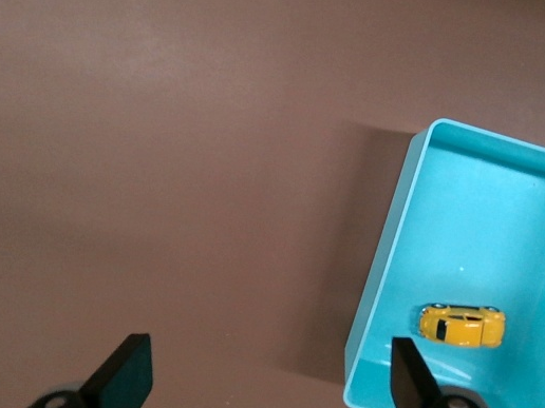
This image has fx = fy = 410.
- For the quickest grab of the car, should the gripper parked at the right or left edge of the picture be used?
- right
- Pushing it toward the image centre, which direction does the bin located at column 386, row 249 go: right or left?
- left
